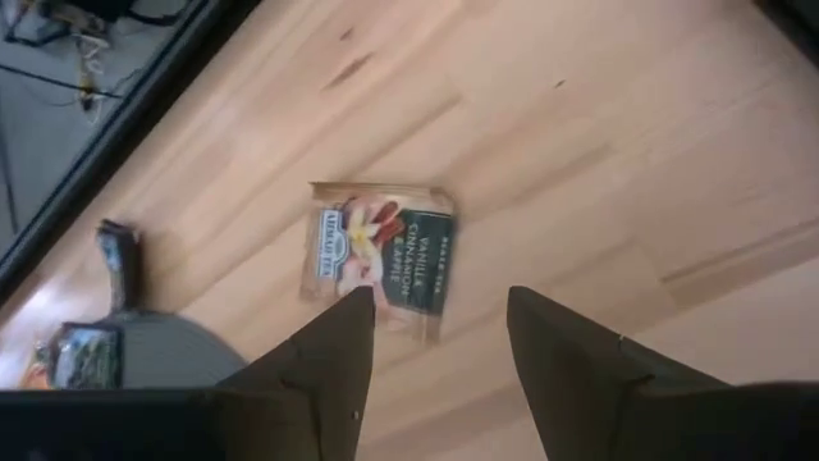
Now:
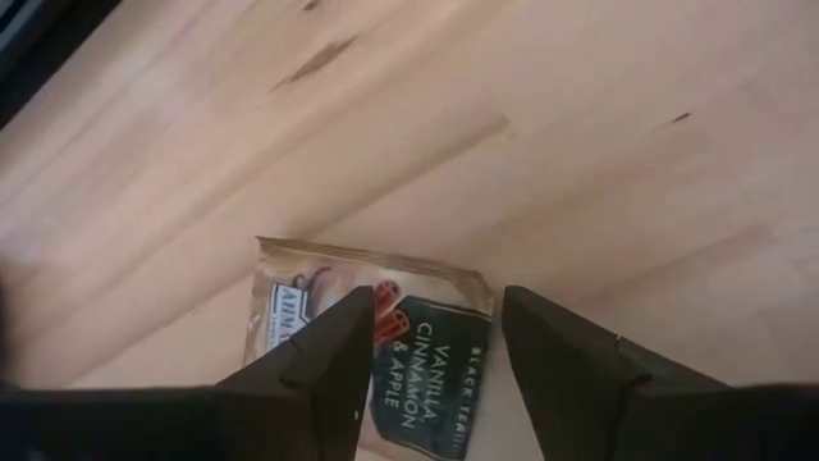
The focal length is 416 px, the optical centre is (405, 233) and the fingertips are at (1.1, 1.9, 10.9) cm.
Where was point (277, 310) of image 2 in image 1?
[323, 226]
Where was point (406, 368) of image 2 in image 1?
[402, 254]
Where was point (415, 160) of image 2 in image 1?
[407, 126]
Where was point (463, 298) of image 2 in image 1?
[436, 207]
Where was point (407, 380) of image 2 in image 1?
[403, 262]
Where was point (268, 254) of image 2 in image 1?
[318, 194]
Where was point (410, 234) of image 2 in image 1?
[405, 172]
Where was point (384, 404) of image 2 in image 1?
[390, 280]
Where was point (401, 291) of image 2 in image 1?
[398, 206]
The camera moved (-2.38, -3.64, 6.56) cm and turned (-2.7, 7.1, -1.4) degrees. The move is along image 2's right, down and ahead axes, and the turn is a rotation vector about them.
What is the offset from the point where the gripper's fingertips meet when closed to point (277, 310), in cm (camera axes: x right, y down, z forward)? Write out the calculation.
In image 1: (323, 226)
Lens distortion: small
Corrected for the turn = (323, 226) rotated by (2.7, -7.1, 1.4) degrees = (268, 203)
Shift in y = 203 − 310 = -107 px
Pixels from centre = 203 − 233 = -30 px
Depth = (focal length × move down − pixels from centre × move ahead) / shift = (416 × (-3.64) − (-30) × 6.56) / (-107) = (-1514.24 − (-196.8)) / (-107) = -1317.44 / (-107) = 12.3 cm
Right of the camera = (x − centre x) × depth / focal length = (277 − 405) × 12.3 / 416 = -3.8 cm
Down from the camera = (y − centre y) × depth / focal length = (310 − 233) × 12.3 / 416 = 2.3 cm
Offset = (right, down, depth) − fingertips = (-3.8, 2.3, 12.3) − (1.1, 1.9, 10.9) = (-4.9, 0.4, 1.4) cm
Between the fingers? maybe
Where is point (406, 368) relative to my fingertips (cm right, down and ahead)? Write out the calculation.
In image 1: (402, 254)
Lens distortion: small
Corrected for the turn = (402, 254) rotated by (2.7, -7.1, 1.4) degrees = (350, 234)
Shift in y = 234 − 368 = -134 px
Pixels from centre = 234 − 233 = 1 px
Depth = (focal length × move down − pixels from centre × move ahead) / shift = (416 × (-3.64) − 1 × 6.56) / (-134) = (-1514.24 − 6.56) / (-134) = -1520.8 / (-134) = 11.3 cm
Right of the camera = (x − centre x) × depth / focal length = (406 − 405) × 11.3 / 416 = 0.0 cm
Down from the camera = (y − centre y) × depth / focal length = (368 − 233) × 11.3 / 416 = 3.7 cm
Offset = (right, down, depth) − fingertips = (0.0, 3.7, 11.3) − (1.1, 1.9, 10.9) = (-1.1, 1.8, 0.4) cm
Between the fingers? no
